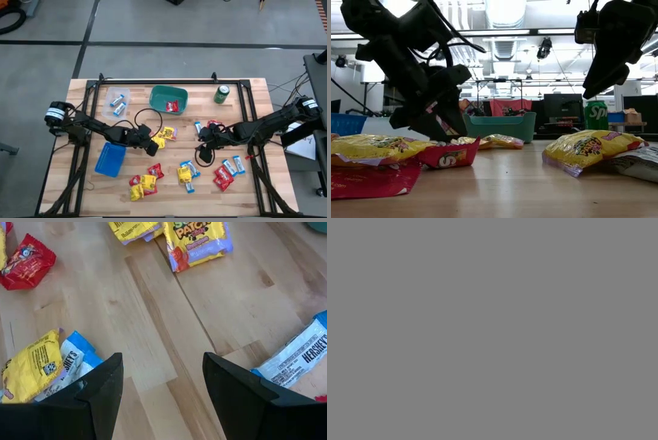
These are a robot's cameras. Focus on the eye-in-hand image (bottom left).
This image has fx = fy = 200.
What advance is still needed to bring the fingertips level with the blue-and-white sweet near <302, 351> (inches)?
Still 2.2 inches.
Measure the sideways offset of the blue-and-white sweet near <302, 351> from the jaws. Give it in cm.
12.1 centimetres right, roughly.
